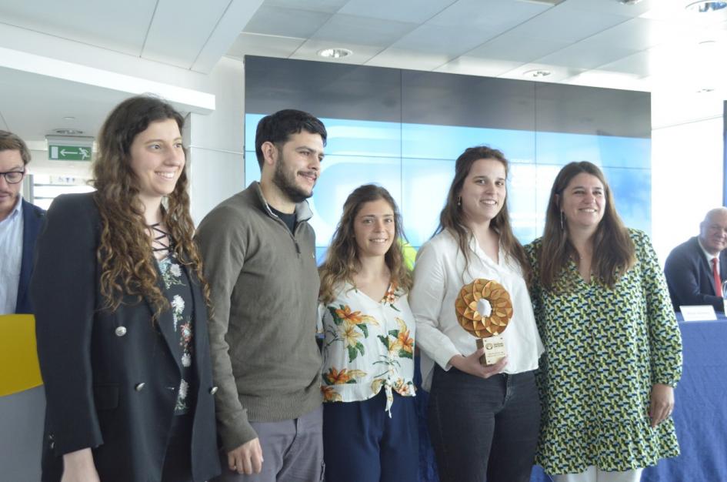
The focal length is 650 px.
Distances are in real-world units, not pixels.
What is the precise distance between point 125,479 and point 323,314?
85 centimetres

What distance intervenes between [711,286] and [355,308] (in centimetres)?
344

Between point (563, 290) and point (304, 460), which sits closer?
point (304, 460)

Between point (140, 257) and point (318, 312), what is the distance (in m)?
0.75

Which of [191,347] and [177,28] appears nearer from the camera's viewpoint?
[191,347]

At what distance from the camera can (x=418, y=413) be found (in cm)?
229

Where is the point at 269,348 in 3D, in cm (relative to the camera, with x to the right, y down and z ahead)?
(-26, 30, 182)

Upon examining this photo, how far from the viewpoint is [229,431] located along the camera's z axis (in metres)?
1.67

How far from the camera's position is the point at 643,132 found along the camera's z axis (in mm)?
8398

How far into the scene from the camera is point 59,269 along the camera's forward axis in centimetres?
136

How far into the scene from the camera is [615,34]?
6301mm

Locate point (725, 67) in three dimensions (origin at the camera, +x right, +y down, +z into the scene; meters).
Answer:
(4.21, -2.02, 7.59)

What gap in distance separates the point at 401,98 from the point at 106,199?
20.2ft

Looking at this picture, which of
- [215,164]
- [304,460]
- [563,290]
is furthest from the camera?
[215,164]

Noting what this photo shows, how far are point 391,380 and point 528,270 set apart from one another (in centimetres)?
67

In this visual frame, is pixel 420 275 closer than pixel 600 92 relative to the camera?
Yes

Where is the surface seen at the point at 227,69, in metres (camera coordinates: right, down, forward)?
(-1.54, -1.94, 7.39)

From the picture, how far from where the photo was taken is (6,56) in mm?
5441

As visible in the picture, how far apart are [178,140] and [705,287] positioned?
13.4ft

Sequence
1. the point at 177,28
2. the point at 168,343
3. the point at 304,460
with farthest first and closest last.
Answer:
the point at 177,28 → the point at 304,460 → the point at 168,343

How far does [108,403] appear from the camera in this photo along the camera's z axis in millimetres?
1385

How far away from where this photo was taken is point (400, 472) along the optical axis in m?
2.00

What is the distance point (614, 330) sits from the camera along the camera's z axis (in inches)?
85.9
